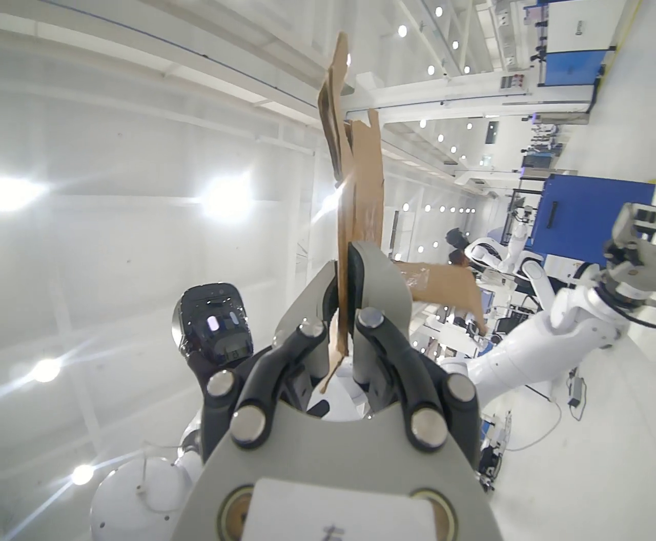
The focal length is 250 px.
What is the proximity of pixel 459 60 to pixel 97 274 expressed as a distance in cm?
799.1

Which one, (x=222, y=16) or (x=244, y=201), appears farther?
(x=244, y=201)

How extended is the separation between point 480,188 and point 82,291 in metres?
8.859

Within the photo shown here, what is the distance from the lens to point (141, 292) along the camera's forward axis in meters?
3.582

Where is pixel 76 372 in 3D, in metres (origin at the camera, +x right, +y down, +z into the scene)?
(-3.745, 1.600, 3.216)

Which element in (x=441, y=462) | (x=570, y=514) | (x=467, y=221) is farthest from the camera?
(x=467, y=221)

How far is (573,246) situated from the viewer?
116.6cm

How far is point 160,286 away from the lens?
147.66 inches

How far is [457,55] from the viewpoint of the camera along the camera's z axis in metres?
5.265

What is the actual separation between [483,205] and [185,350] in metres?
8.076

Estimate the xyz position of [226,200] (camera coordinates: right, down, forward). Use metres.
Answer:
(-1.841, -1.047, 4.161)

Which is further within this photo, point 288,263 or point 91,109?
point 288,263

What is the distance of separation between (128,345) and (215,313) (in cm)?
434.7

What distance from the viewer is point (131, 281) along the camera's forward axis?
347.0 cm

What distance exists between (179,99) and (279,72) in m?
1.656

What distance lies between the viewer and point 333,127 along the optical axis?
111 mm

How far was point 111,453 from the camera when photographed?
3.672 metres

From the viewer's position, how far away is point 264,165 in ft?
14.696

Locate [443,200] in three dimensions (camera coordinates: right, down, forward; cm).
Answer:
(333.2, -185.5, 756.1)

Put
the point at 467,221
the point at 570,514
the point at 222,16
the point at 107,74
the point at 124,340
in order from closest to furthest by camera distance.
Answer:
the point at 570,514 < the point at 107,74 < the point at 222,16 < the point at 124,340 < the point at 467,221

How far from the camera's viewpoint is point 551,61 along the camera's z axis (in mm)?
4035

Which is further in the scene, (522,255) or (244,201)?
(244,201)

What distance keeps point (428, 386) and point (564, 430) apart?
11.654 ft
